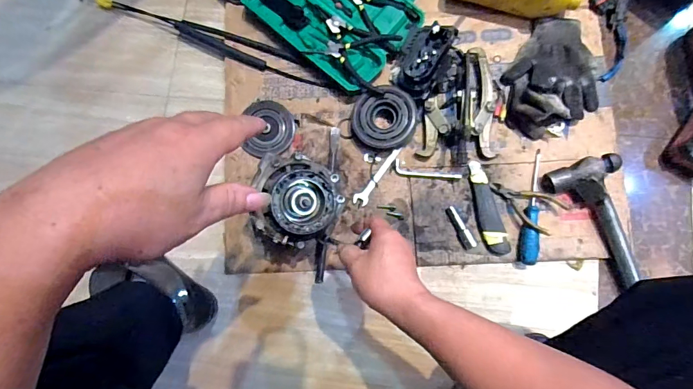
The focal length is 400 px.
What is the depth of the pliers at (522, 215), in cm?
64.7
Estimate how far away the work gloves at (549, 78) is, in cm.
66.5
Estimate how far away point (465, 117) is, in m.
0.622
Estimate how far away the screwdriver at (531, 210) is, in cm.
65.1
